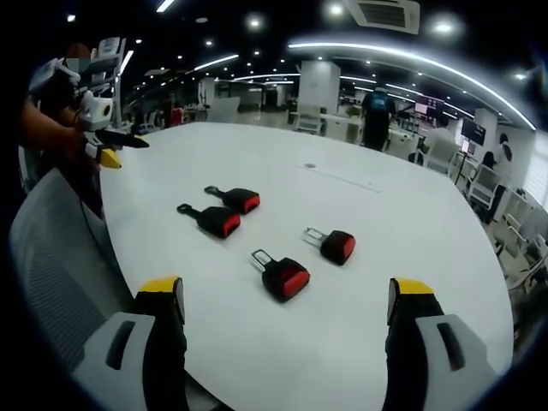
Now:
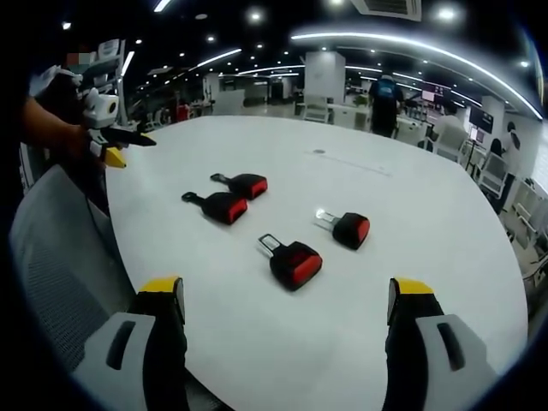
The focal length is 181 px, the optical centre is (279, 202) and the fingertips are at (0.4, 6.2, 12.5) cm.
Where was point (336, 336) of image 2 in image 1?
[323, 345]
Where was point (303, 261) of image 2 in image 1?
[292, 276]
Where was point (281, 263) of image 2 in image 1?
[272, 277]
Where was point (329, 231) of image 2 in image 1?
[317, 247]
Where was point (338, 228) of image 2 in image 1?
[325, 245]
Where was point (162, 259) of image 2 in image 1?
[158, 267]
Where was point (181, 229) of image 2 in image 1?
[177, 240]
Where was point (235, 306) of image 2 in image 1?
[230, 316]
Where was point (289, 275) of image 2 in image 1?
[280, 288]
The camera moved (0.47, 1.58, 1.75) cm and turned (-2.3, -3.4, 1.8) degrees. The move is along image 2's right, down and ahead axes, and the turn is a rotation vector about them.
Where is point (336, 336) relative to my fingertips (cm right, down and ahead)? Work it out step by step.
Same point in image 1: (323, 345)
Lens distortion: too large to triangulate
Estimated depth ~ 14.0 cm
Right of the camera ~ 5.9 cm
Down from the camera ~ 13.8 cm
Offset = (right, down, depth) - fingertips = (5.9, 13.8, 14.0) - (0.4, 6.2, 12.5) = (5.5, 7.6, 1.5) cm
If I closed now, would that point be between the fingertips? no
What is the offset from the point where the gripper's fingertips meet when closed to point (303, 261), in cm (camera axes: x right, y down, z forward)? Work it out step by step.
Same point in image 1: (292, 276)
Lens distortion: small
With the camera's turn undone = (292, 276) rotated by (2.3, 3.4, -1.8) degrees = (305, 267)
Shift in y = 267 - 261 = 6 px, too small to triangulate
Estimated depth ~ 19.5 cm
Right of the camera ~ 2.7 cm
Down from the camera ~ 6.7 cm
Offset = (right, down, depth) - fingertips = (2.7, 6.7, 19.5) - (0.4, 6.2, 12.5) = (2.3, 0.5, 7.0) cm
If I closed now, would that point be between the fingertips? no
